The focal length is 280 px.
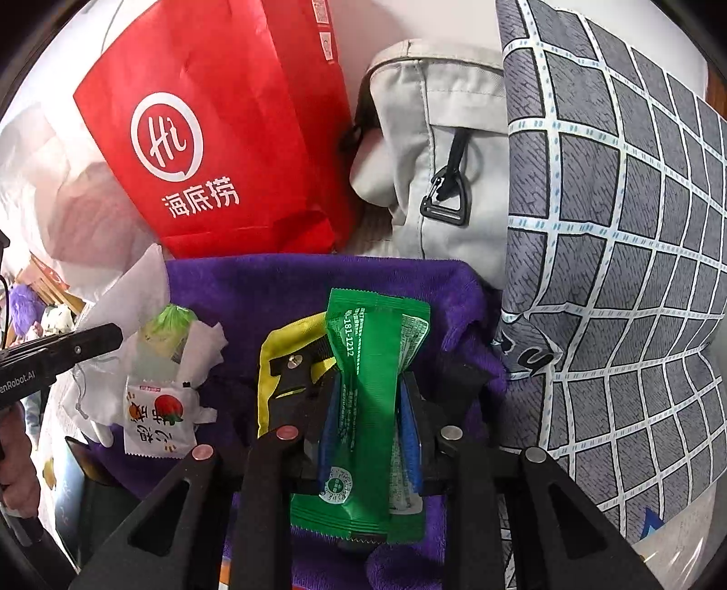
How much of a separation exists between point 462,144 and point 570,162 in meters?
0.077

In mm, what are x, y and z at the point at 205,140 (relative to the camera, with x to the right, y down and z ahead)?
(-117, -120, 147)

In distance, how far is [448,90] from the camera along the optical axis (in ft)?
0.395

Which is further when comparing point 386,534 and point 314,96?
point 314,96

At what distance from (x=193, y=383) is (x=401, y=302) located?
15.7 cm

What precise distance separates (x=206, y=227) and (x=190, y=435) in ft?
0.593

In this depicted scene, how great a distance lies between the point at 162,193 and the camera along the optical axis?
0.621 feet

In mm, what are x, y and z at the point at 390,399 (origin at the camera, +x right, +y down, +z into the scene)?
(9, 36, 108)

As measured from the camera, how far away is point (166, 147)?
0.486ft

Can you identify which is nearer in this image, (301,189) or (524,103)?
(524,103)

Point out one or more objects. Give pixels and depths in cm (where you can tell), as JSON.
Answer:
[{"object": "checked grey pillow", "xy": [614, 272]}, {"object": "green sachet", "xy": [373, 386], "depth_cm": 11.1}, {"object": "white snack packet", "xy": [155, 418], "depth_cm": 14.1}, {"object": "grey bag", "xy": [436, 150], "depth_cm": 15.3}]

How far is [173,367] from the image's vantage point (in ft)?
0.577

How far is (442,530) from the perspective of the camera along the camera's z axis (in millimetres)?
96

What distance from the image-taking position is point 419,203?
0.178 m

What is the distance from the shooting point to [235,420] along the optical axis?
0.553 ft

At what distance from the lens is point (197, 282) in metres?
0.229

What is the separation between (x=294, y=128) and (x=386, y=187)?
0.262 feet

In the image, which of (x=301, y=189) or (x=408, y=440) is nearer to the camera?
(x=408, y=440)
